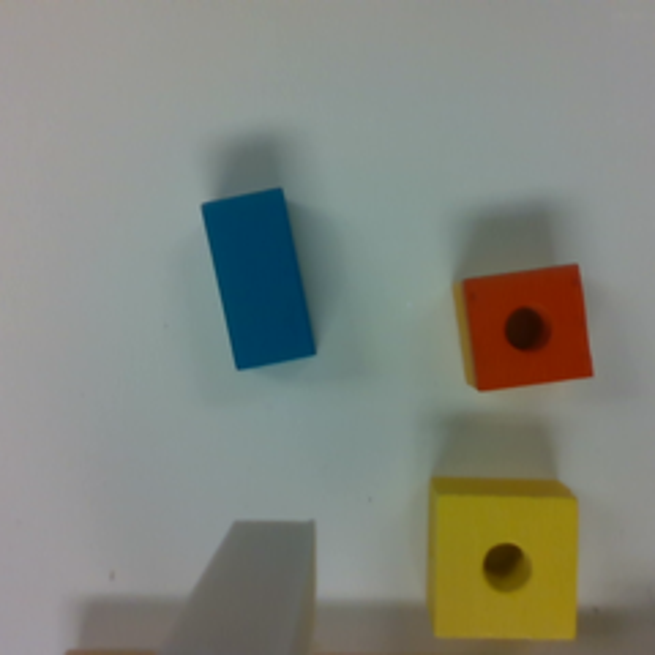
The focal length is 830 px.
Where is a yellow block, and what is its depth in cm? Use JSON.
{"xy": [506, 536], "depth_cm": 29.3}
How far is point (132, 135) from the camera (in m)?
0.317
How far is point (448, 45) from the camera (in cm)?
31.6
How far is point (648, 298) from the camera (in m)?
0.321
